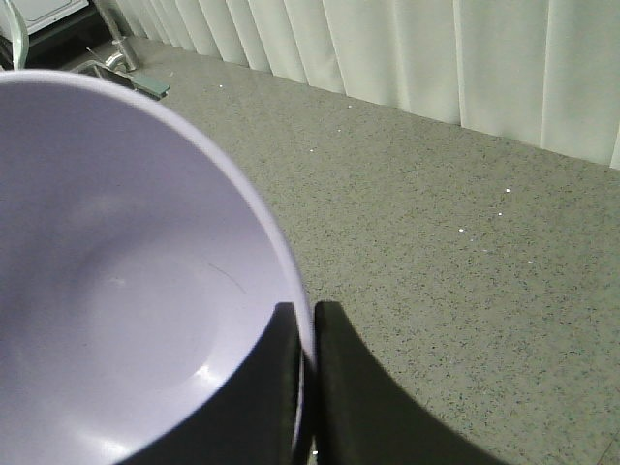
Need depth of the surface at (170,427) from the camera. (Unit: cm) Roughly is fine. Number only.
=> 16
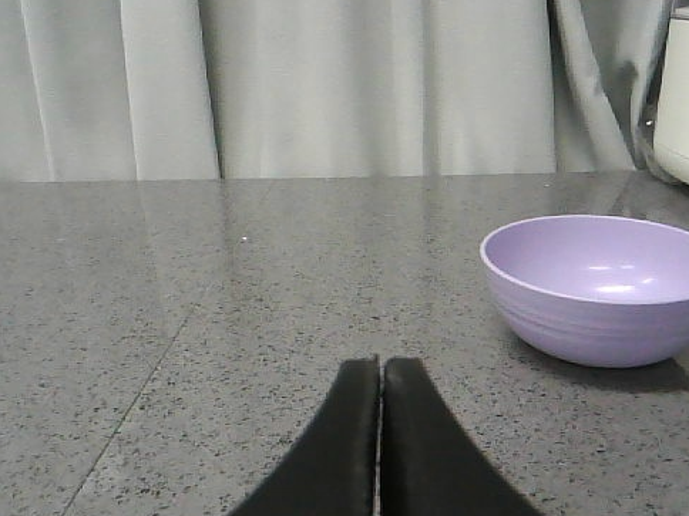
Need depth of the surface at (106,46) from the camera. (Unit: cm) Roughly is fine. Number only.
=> 77
